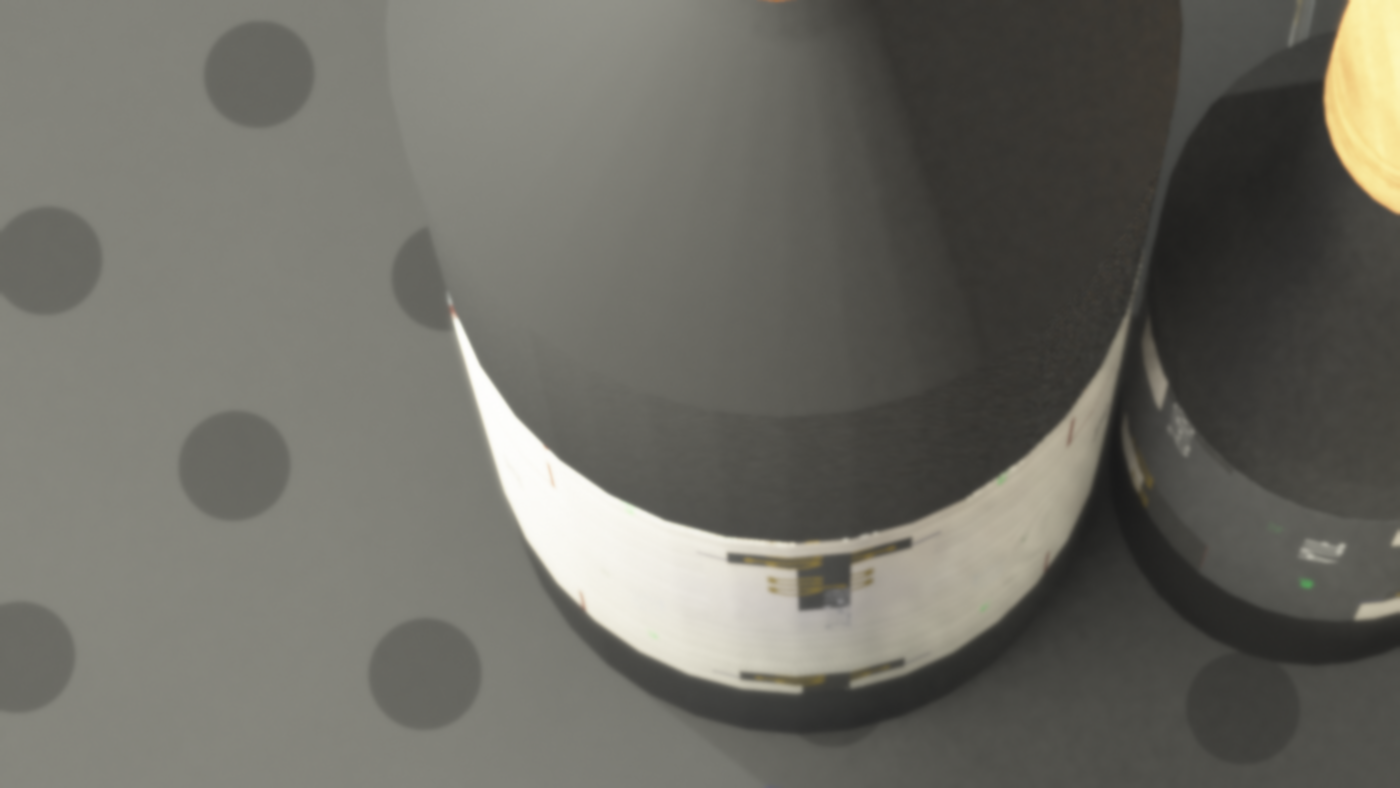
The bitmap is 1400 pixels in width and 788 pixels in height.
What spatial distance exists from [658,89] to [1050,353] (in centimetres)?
7.8

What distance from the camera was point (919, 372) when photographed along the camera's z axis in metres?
0.637

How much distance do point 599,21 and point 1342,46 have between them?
0.092 m

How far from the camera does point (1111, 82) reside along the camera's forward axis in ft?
2.074

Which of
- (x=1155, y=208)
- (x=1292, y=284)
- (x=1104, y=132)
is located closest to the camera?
(x=1104, y=132)

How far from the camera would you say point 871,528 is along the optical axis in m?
0.711

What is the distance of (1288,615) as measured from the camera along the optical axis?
2.719ft

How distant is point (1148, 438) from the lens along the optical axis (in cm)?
79.8

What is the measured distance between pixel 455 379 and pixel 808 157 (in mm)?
277

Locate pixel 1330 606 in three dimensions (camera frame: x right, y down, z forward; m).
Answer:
(0.088, 0.030, 0.817)

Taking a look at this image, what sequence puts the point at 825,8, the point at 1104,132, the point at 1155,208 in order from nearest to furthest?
the point at 825,8 < the point at 1104,132 < the point at 1155,208

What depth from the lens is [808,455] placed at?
2.172 ft

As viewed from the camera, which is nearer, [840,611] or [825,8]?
[825,8]

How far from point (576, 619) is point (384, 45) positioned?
0.320 ft

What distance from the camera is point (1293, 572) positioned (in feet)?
2.615

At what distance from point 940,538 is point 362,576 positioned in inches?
6.34

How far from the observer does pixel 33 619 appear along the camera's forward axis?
87.3cm

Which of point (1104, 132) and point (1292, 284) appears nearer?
point (1104, 132)

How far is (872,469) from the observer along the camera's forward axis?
0.675 m

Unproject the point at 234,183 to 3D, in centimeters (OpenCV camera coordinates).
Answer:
(-7.0, -3.2, 88.6)

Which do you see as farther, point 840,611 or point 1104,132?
point 840,611

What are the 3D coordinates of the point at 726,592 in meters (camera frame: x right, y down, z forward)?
(0.003, 0.025, 0.753)
